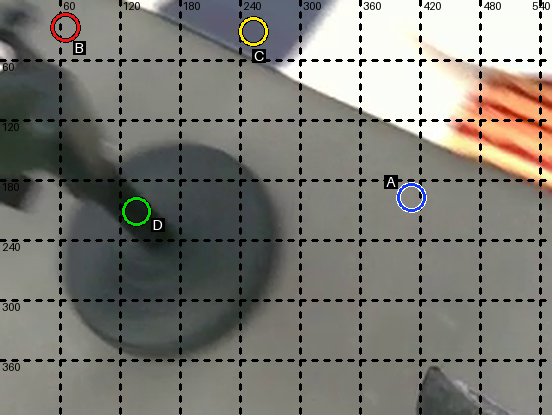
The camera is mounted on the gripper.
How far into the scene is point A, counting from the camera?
38.4 cm
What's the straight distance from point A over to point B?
23.4 cm
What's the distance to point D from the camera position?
34.1 cm
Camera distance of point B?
47.5 cm
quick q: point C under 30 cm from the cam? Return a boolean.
False
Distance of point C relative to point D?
14.7 cm
